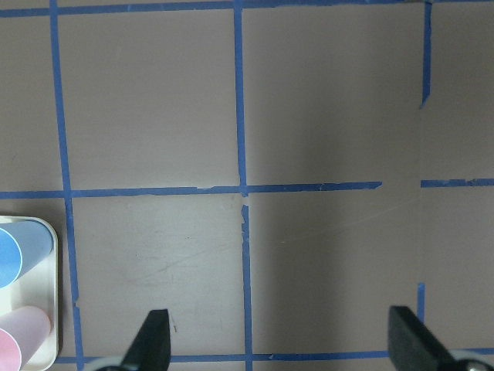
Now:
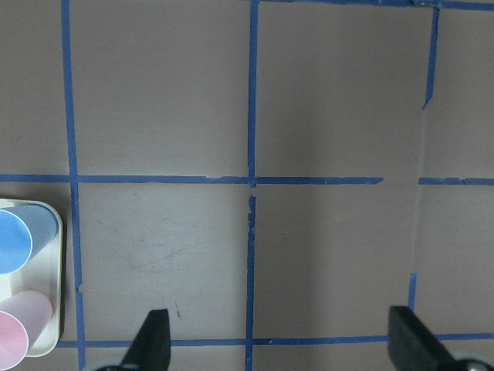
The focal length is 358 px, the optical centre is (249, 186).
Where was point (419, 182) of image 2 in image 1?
[422, 185]
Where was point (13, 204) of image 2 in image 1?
[10, 220]
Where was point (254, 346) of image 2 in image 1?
[254, 362]
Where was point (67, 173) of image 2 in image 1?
[61, 188]
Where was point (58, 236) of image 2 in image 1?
[53, 251]
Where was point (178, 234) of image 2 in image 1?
[172, 246]
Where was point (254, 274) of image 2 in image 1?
[250, 286]
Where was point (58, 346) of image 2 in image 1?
[57, 362]
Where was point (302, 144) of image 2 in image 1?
[294, 150]
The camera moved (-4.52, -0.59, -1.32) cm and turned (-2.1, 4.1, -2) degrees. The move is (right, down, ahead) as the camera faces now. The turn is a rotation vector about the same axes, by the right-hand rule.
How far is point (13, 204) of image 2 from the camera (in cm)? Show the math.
Match in image 1: (10, 220)
Lens distortion: small
With the camera's turn undone = (10, 220) rotated by (2.1, -4.1, 2) degrees = (-29, 199)
Disparity in x = -29 − 13 = -42 px
Pixels from centre = -29 − 249 = -278 px
Depth = (focal length × move right − pixels from centre × move ahead) / disparity = (358 × (-4.52) − (-278) × (-1.32)) / (-42) = (-1618.16 − 366.96) / (-42) = -1985.12 / (-42) = 47.3 cm
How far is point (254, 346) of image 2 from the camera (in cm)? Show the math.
Match in image 1: (254, 362)
Lens distortion: small
With the camera's turn undone = (254, 362) rotated by (2.1, -4.1, 2) degrees = (223, 346)
Disparity in x = 223 − 254 = -31 px
Pixels from centre = 223 − 249 = -26 px
Depth = (focal length × move right − pixels from centre × move ahead) / disparity = (358 × (-4.52) − (-26) × (-1.32)) / (-31) = (-1618.16 − 34.32) / (-31) = -1652.48 / (-31) = 53.3 cm
